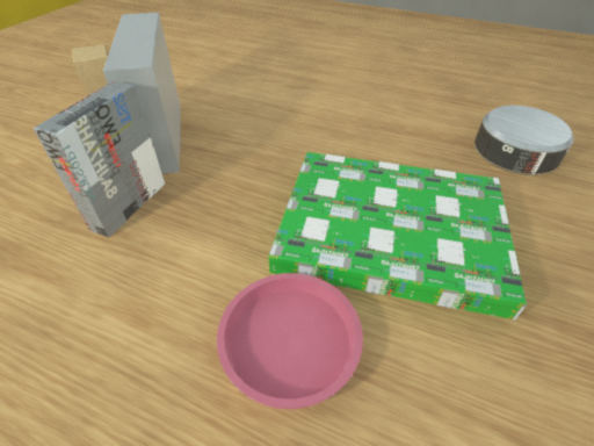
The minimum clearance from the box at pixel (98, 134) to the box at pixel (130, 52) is 0.5 cm.
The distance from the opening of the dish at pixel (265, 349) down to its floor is 1.1 cm.
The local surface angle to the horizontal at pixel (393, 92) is 0 deg.
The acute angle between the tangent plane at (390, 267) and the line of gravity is 90 deg.
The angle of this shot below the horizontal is 45 deg.
